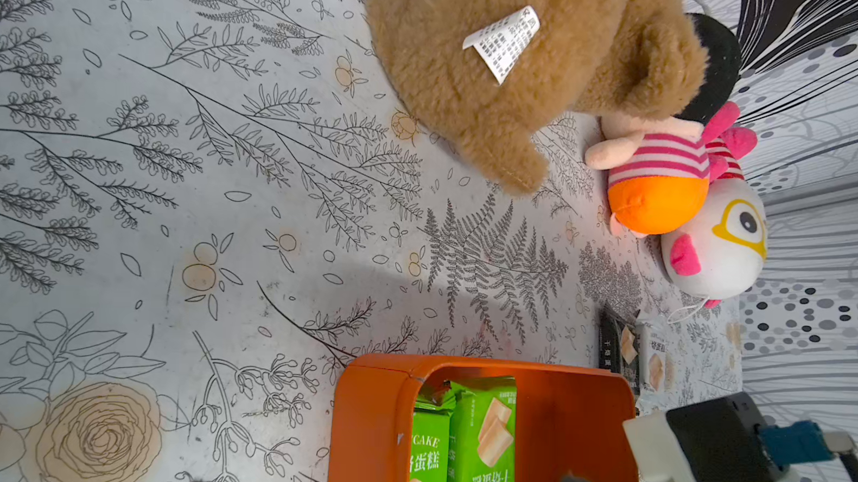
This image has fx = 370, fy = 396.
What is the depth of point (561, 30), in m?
0.160
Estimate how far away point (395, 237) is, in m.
0.216
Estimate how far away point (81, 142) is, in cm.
13.8
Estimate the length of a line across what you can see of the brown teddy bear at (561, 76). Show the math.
True size ≈ 19.0 cm
Edges: (389, 76), (703, 76)
Size in pixels = 703 - 389 = 314 px
